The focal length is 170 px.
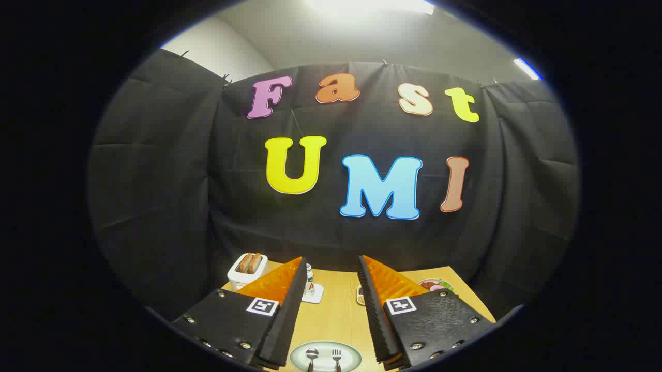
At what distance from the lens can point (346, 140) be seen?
2.077 ft

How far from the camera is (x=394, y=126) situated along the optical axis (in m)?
0.604

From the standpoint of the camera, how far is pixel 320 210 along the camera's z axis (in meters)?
0.676

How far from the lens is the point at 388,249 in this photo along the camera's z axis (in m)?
0.674

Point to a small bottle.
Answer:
(309, 282)

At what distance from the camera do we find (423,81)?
55.1cm

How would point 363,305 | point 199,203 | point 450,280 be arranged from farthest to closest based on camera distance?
point 199,203, point 450,280, point 363,305

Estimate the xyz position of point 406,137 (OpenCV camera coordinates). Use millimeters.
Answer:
(289, -239, 605)

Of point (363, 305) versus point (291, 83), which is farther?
point (291, 83)

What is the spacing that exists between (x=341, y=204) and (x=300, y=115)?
1.536 feet

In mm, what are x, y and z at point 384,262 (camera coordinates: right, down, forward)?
(226, 395, 688)

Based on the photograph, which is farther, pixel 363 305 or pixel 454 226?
pixel 454 226

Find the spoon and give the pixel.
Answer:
[312, 356]

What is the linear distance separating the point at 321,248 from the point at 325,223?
0.463ft

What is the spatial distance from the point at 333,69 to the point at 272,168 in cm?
62.0

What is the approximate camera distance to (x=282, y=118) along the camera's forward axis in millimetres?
648

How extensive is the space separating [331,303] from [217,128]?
110.7 centimetres

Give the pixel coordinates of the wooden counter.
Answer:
[336, 315]

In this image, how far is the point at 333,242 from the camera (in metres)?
0.689

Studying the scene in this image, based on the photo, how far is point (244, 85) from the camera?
64.3 cm

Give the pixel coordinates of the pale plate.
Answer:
[351, 358]

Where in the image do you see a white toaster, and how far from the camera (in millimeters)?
(247, 270), 450 millimeters
